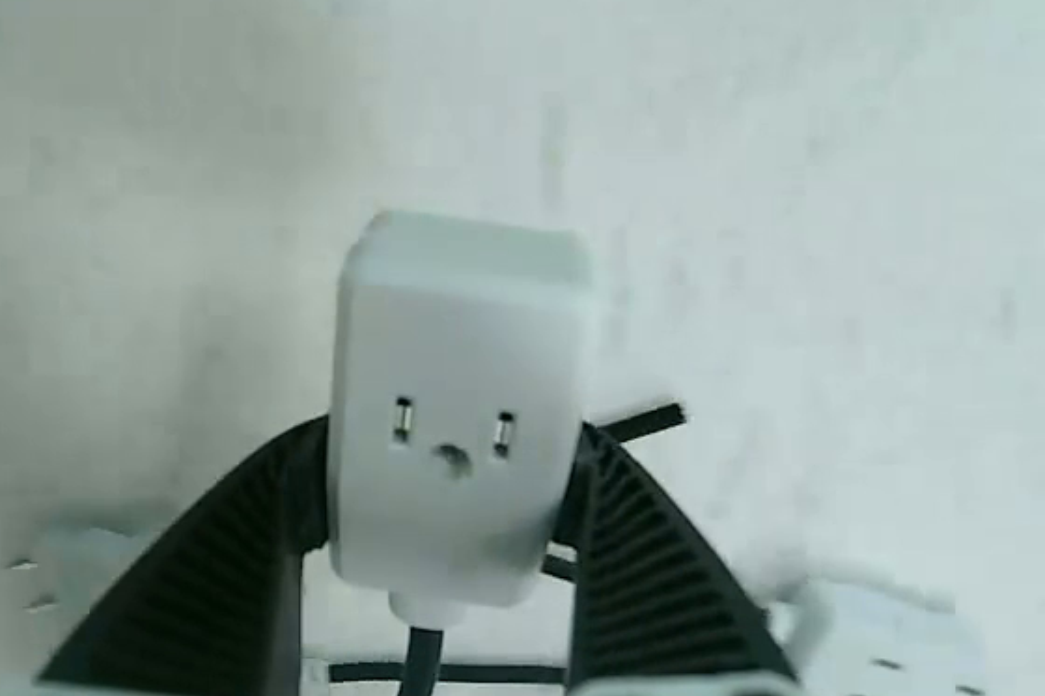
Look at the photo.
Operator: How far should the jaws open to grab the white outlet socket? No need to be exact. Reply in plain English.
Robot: My estimate is 3 cm.
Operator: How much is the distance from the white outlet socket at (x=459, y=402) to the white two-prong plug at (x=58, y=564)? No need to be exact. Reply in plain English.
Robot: approx 17 cm
